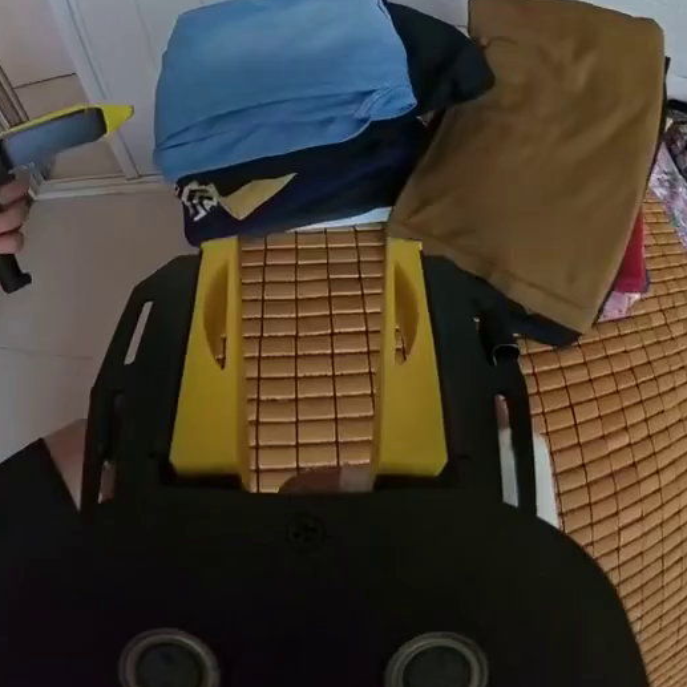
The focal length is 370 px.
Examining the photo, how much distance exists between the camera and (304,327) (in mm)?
480

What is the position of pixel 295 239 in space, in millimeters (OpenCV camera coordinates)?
(-69, -149, 521)

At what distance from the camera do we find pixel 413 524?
0.055 m

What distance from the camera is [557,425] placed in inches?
18.19

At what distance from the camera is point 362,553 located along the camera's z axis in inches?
2.04

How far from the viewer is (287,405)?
44.6 centimetres

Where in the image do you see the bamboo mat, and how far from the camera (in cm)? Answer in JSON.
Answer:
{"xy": [319, 348], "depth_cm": 47.2}

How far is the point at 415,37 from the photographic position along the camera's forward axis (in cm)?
33.9

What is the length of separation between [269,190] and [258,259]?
0.338 feet

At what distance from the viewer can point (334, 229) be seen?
529 mm

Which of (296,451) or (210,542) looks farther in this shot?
(296,451)

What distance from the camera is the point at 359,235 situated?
1.732 feet

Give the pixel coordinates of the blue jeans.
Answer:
[279,68]

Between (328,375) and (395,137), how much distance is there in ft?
1.014

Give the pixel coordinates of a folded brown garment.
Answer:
(545, 162)

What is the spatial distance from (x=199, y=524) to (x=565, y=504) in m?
0.518

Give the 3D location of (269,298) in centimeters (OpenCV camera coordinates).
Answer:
(-9.9, -5.8, 48.8)

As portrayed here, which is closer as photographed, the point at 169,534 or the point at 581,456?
the point at 169,534

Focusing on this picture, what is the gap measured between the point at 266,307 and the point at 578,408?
0.453 meters
